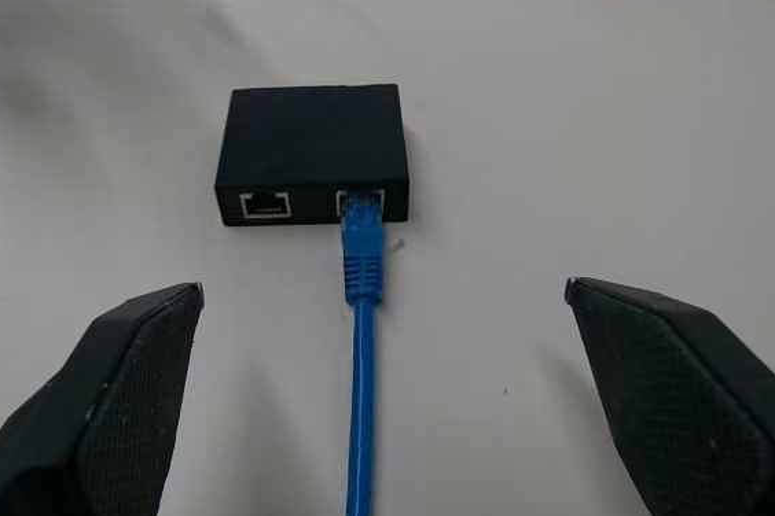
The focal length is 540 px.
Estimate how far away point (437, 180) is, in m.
0.180
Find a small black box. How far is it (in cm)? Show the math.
Pixel: (302, 147)
Endpoints: (220, 158), (406, 152)
Apparent span = sqrt((406 - 220)^2 + (158 - 152)^2) = 186 px
True span: about 5.7 cm
Distance from the camera = focal length * true span / apparent span = 540 * 5.7 / 186 = 16.5 cm
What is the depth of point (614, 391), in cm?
8.5
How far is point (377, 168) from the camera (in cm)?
16.1
